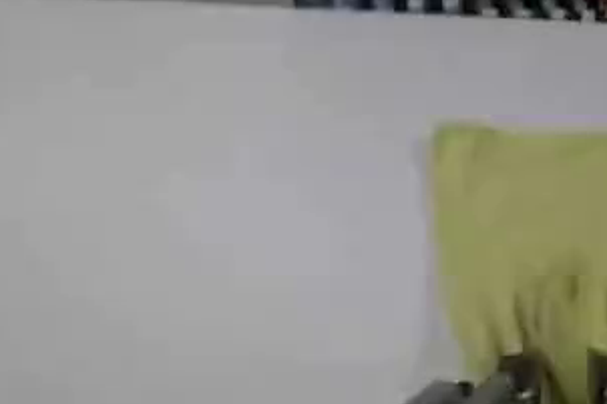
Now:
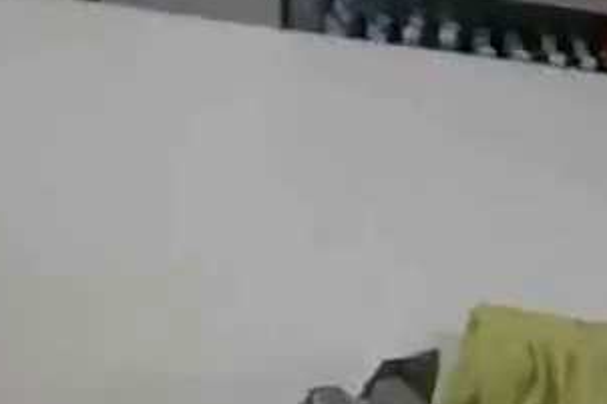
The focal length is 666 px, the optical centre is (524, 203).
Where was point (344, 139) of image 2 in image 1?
[393, 99]
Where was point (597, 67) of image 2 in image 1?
[597, 19]
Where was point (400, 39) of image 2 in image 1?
[405, 8]
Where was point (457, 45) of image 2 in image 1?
[460, 9]
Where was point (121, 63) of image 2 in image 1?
[190, 52]
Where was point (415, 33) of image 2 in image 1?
[419, 2]
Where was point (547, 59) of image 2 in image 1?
[548, 15]
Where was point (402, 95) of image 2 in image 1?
[434, 58]
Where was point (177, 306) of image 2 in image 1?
[297, 234]
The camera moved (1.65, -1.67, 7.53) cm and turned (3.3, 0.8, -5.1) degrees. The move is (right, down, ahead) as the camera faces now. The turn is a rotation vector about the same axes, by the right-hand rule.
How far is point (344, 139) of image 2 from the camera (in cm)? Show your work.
Match in image 1: (393, 99)
Lens distortion: small
With the camera's turn undone = (393, 99) rotated by (-3.3, -0.8, 5.1) degrees = (392, 126)
Shift in x = 392 − 344 = 48 px
Pixels from centre = 392 − 524 = -132 px
Depth = (focal length × move right − pixels from centre × move ahead) ÷ shift = (666 × 1.65 − (-132) × 7.53) ÷ 48 = (1098.9 − (-993.96)) ÷ 48 = 2092.86 ÷ 48 = 43.6 cm
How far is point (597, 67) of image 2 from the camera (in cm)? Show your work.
Match in image 1: (597, 19)
Lens distortion: small
With the camera's turn undone = (597, 19) rotated by (-3.3, -0.8, 5.1) degrees = (601, 67)
Shift in x = 601 − 597 = 4 px, too small to triangulate
Estimated depth ≈ 140.9 cm
